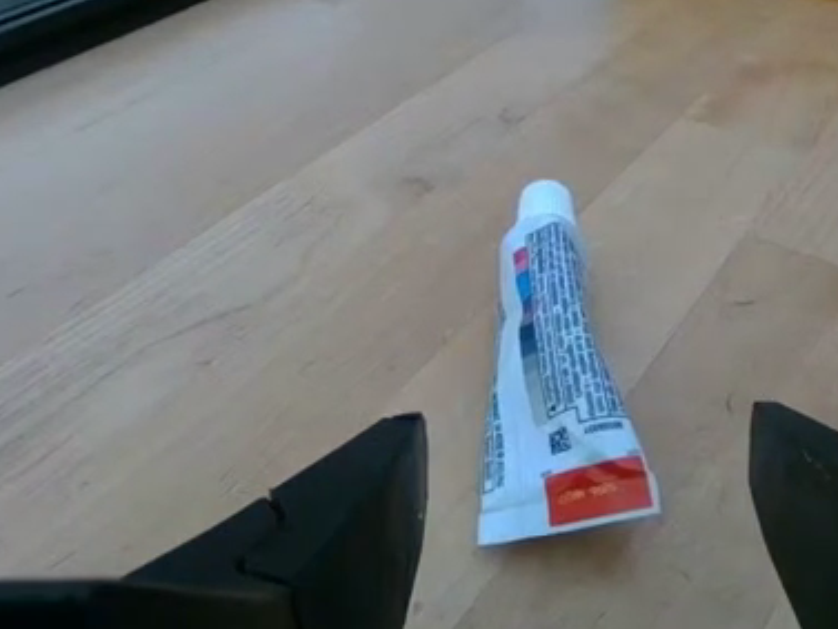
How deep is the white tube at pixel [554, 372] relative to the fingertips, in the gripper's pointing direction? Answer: roughly 39 mm
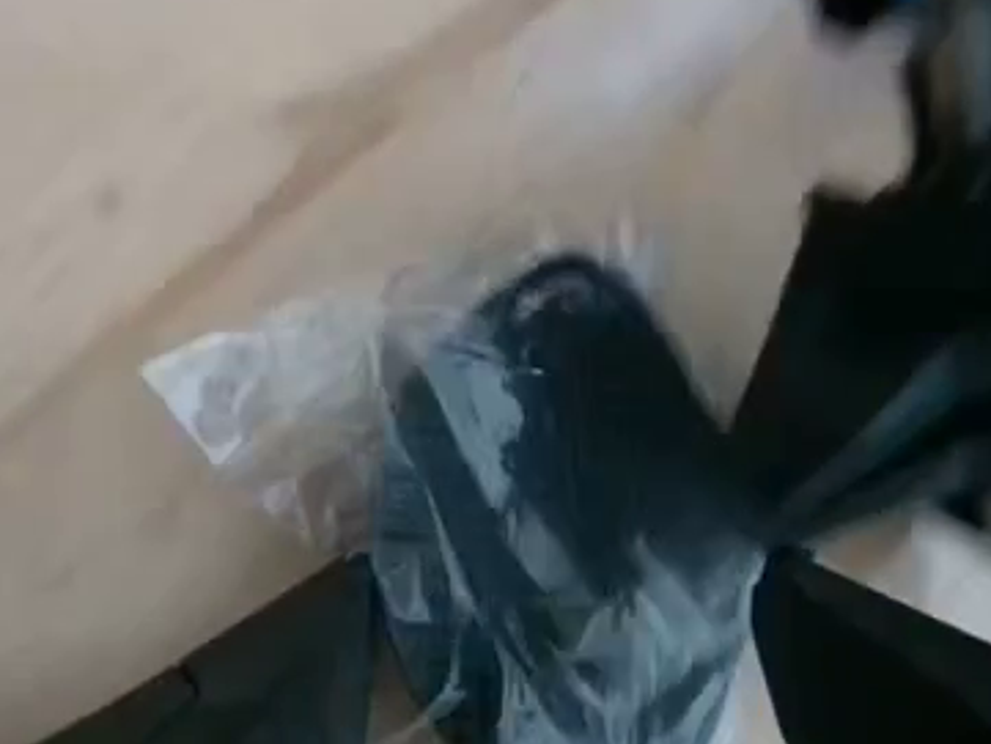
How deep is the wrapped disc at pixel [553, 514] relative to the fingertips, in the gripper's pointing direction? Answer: roughly 22 mm
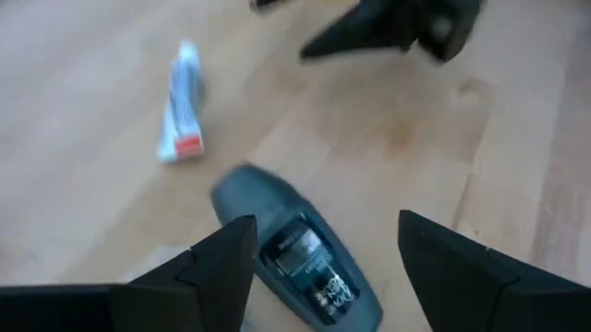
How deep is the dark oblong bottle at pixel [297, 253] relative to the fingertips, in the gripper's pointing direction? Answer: roughly 21 mm
